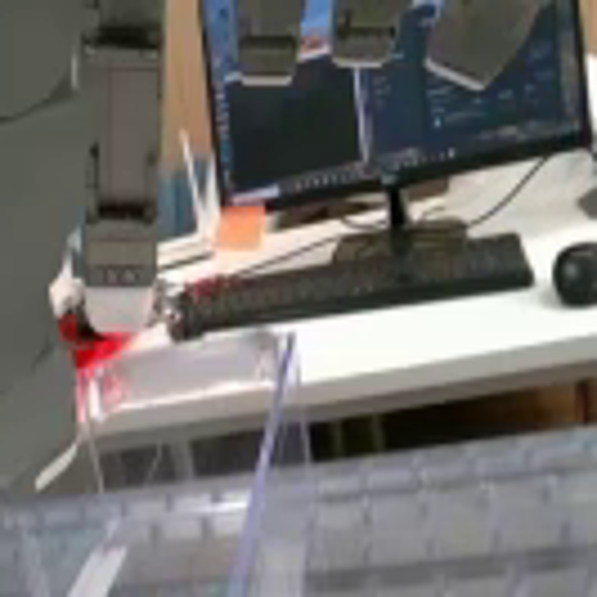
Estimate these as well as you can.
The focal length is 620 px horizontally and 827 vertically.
Question: What's the camera's distance to the surface at (294, 491)? Reply in plain English.
Answer: The surface at (294, 491) has a depth from the camera of 21.8 cm.

Question: What's the camera's distance to the keyboard at pixel (356, 285)? Reply in plain English.
Answer: The keyboard at pixel (356, 285) has a depth from the camera of 78.5 cm.

Question: What's the camera's distance to the surface at (487, 226)? Reply in plain English.
Answer: The surface at (487, 226) has a depth from the camera of 99.1 cm.

Question: What's the camera's distance to the surface at (491, 141)? Reply in plain English.
Answer: The surface at (491, 141) has a depth from the camera of 89.3 cm.

Question: What's the camera's distance to the surface at (163, 379)? Reply in plain English.
Answer: The surface at (163, 379) has a depth from the camera of 28.1 cm.

